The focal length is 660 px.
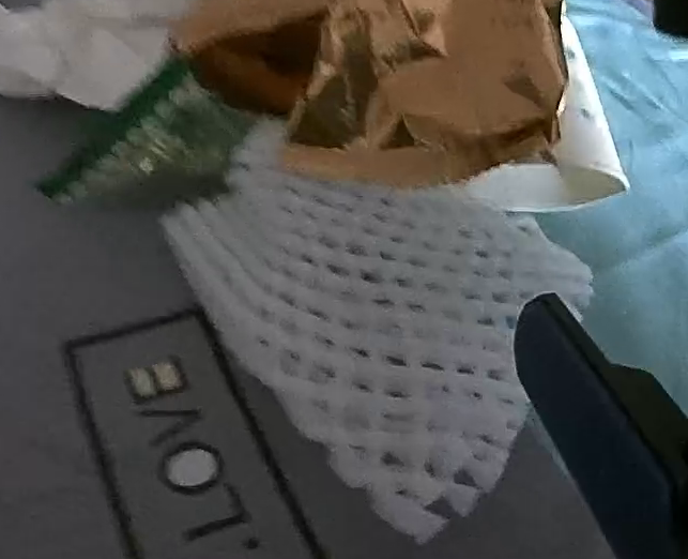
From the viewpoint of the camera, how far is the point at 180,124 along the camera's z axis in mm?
180

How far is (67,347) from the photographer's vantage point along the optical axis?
0.487ft

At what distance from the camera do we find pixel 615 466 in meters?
0.08

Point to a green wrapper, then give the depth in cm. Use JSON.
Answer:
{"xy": [153, 144], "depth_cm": 17.9}

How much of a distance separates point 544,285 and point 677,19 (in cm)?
11.1

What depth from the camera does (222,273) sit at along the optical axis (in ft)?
0.55

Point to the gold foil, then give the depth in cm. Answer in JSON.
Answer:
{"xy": [415, 47], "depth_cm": 16.6}

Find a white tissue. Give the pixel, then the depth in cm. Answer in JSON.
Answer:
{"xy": [41, 47], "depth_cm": 19.6}

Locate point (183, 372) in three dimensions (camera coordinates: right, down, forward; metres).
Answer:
(-0.037, 0.023, 0.151)

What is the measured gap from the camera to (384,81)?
16.7 centimetres

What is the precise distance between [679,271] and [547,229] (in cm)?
5.0

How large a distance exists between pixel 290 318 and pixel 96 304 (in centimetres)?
4.9

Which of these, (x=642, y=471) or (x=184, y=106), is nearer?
(x=642, y=471)

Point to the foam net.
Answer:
[351, 315]

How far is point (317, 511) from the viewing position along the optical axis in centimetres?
13.5

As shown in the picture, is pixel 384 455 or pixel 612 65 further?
pixel 612 65

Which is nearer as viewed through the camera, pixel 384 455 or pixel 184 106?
pixel 384 455

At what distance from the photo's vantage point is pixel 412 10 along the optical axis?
16.5cm

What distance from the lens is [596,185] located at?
0.20 metres

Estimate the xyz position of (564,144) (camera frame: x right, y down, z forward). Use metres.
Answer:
(0.069, -0.039, 0.194)

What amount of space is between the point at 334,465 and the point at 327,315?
39 millimetres
